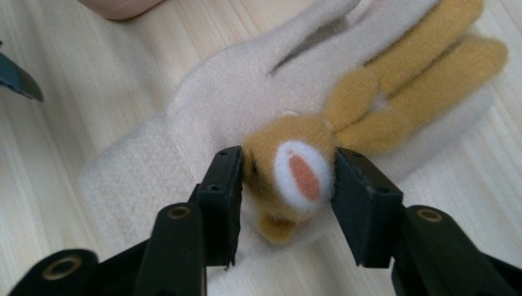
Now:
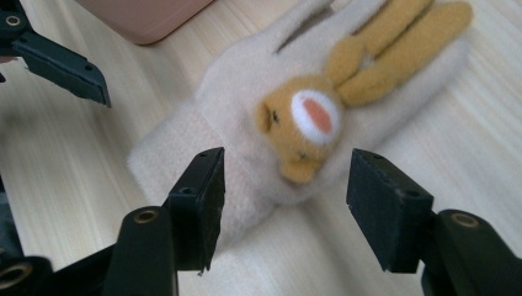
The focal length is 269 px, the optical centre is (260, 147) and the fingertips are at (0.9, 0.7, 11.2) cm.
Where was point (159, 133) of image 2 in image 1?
[118, 154]
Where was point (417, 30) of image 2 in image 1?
[442, 68]
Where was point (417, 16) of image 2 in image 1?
[445, 51]
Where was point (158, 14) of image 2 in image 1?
out of view
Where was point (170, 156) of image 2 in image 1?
[129, 185]
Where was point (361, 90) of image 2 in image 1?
[366, 141]
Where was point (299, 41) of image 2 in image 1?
[301, 62]
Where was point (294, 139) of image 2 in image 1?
[274, 200]
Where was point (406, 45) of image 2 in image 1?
[427, 86]
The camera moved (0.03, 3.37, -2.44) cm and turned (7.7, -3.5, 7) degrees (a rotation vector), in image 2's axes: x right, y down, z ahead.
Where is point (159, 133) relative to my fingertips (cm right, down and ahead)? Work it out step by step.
In image 1: (118, 154)
Lens distortion: small
Without the rotation = (118, 154) rotated by (-7.7, 3.5, -7) degrees = (140, 206)
Disparity in y = 206 - 133 = 73 px
Pixels from centre = 206 - 147 = 59 px
Depth = (focal length · move down - pixels from centre · move ahead) / disparity = (269 · 3.37 - 59 · (-2.44)) / 73 = (906.53 - (-143.96)) / 73 = 1050.49 / 73 = 14.4 cm
Right of the camera = (x - centre x) · depth / focal length = (159 - 260) · 14.4 / 269 = -5.4 cm
Down from the camera = (y - centre y) · depth / focal length = (133 - 147) · 14.4 / 269 = -0.7 cm
From the fingertips = (right, down, depth) - fingertips = (-5.4, -0.7, 14.4) - (0.9, 0.7, 11.2) = (-6.3, -1.4, 3.2) cm
Between the fingers? no
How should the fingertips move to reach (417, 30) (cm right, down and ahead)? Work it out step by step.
In image 1: (442, 68)
Lens distortion: small
Without the rotation = (442, 68) rotated by (-7.7, 3.5, -7) degrees = (451, 81)
Disparity in y = 81 - 30 = 51 px
Pixels from centre = 81 - 147 = -66 px
Depth = (focal length · move down - pixels from centre · move ahead) / disparity = (269 · 3.37 - (-66) · (-2.44)) / 51 = (906.53 - 161.04) / 51 = 745.49 / 51 = 14.6 cm
Right of the camera ≈ 8.6 cm
Down from the camera ≈ -6.5 cm
From the fingertips = (right, down, depth) - fingertips = (8.6, -6.5, 14.6) - (0.9, 0.7, 11.2) = (7.7, -7.2, 3.4) cm
Between the fingers? no
